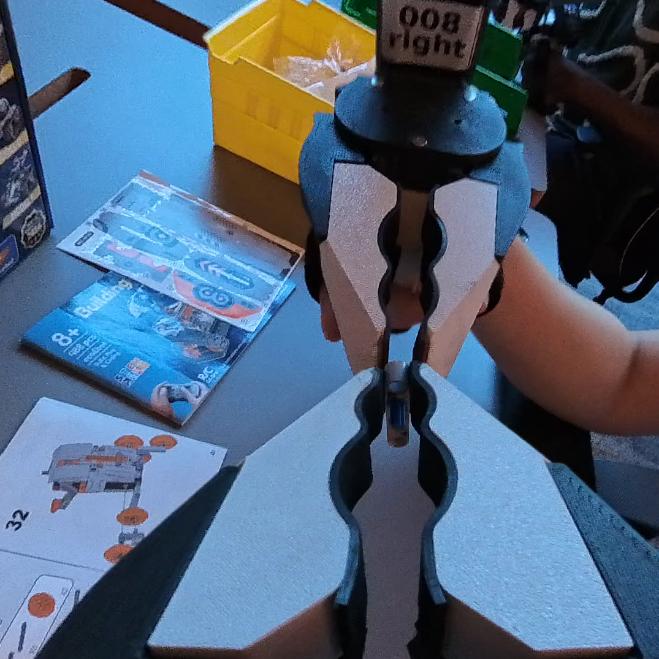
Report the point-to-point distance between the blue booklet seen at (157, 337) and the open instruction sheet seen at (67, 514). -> 0.148 metres
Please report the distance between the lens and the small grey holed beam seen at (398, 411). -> 0.144 metres
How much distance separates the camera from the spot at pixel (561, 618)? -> 0.057 metres
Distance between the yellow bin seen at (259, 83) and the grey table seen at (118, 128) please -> 0.153 metres
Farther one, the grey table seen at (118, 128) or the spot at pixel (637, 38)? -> the spot at pixel (637, 38)
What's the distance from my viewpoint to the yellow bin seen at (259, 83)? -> 0.532 metres
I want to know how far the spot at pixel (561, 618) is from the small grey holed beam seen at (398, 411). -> 0.088 metres
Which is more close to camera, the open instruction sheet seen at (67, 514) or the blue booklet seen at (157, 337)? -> the open instruction sheet
